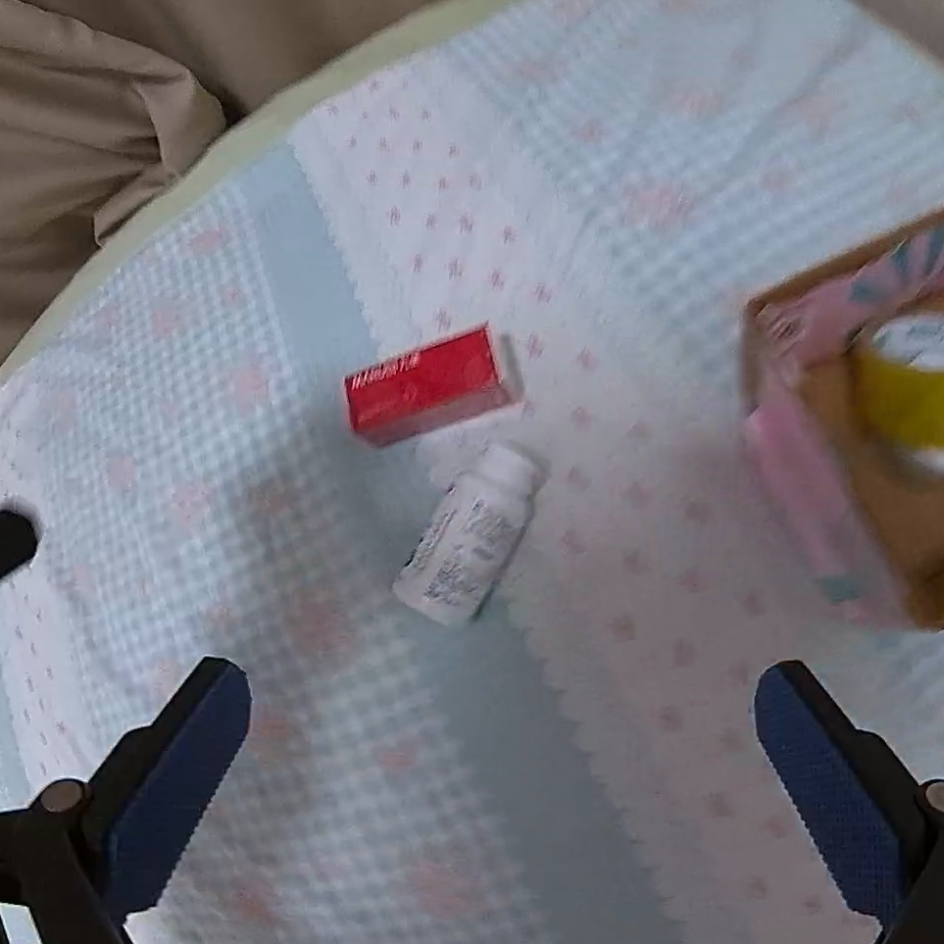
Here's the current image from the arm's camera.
the yellow tape roll located at x=934, y=386 is the destination; in depth from the camera, the red box located at x=431, y=383 goes closer
direction to move the yellow tape roll located at x=934, y=386 to reach the white pill bottle located at x=471, y=533, left or right: left
The pink cardboard box located at x=812, y=455 sits, compared with the white pill bottle located at x=471, y=533, to the right in the photo.
Given the location of the red box located at x=431, y=383, the move that brings the white pill bottle located at x=471, y=533 there in camera terms is 3cm left, 9cm up and 3cm forward.
In image terms, the vertical direction the white pill bottle located at x=471, y=533 must move to reach the yellow tape roll located at x=934, y=386 is up.
